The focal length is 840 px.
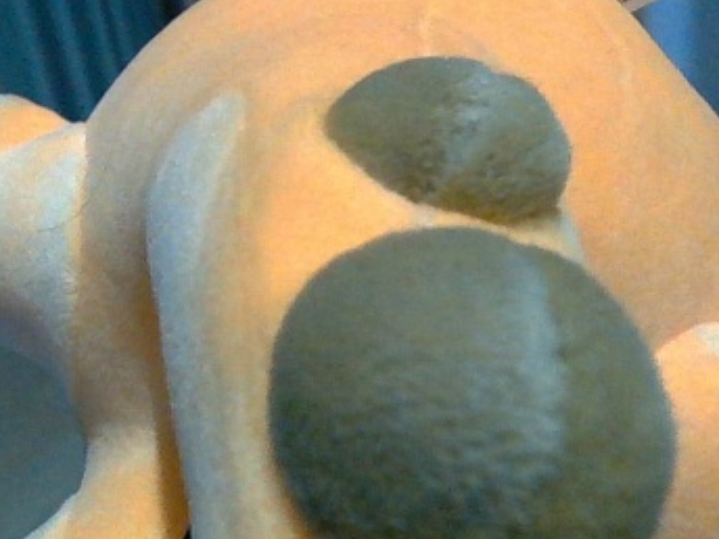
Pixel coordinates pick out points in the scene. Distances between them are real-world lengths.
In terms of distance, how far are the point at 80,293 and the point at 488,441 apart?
0.084 m

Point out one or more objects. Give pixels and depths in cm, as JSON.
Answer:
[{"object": "orange-yellow plush animal", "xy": [285, 124], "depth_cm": 7.6}]

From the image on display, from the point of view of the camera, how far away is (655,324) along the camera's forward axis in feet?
0.410

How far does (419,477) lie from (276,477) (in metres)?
0.013

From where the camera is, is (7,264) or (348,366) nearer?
(348,366)

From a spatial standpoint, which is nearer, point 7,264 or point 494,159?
point 494,159

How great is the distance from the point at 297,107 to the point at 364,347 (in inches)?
1.13

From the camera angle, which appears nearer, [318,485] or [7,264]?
[318,485]

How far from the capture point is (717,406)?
117 mm

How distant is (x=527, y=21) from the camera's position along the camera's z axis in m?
0.132

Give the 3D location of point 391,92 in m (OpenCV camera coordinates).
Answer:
(0.003, -0.015, 0.072)

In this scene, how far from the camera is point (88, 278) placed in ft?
0.396

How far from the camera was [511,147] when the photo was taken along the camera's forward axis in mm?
68

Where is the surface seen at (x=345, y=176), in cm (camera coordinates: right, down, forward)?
(-0.1, -0.8, 7.0)

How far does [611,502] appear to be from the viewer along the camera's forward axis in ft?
0.185

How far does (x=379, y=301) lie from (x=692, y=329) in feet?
0.269

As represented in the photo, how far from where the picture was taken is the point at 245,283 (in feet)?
0.225

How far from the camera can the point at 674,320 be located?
0.417 ft
